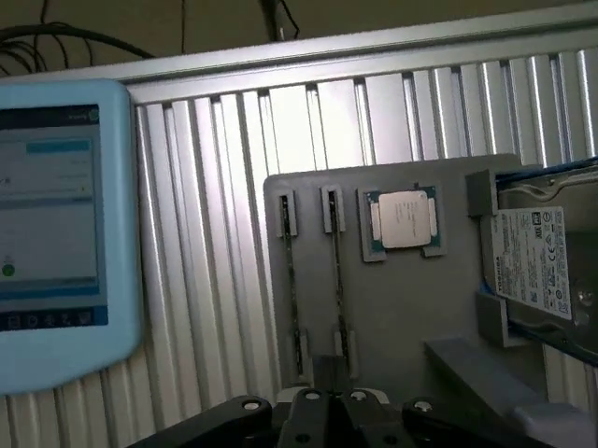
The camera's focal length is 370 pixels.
1. Say whether the blue-framed tablet seen at (55, 233) sits closer to the lens than the hard drive seen at (538, 261) does.
No
2. depth of the spot at pixel (150, 99)
Approximately 11.9 inches.
3. Along the viewing direction, how far away is the processor chip seen at (404, 219)?
Close to 11.0 inches.
4. distance from camera to the grey parts holder seen at (402, 309)?
I'd estimate 11.6 inches.
5. What's the straight distance from the blue-framed tablet seen at (55, 233) over to the processor chip seen at (404, 219)?
Best guess: 10.3 inches.
6. The spot at pixel (551, 107) is how far from the camera?
11.8 inches.
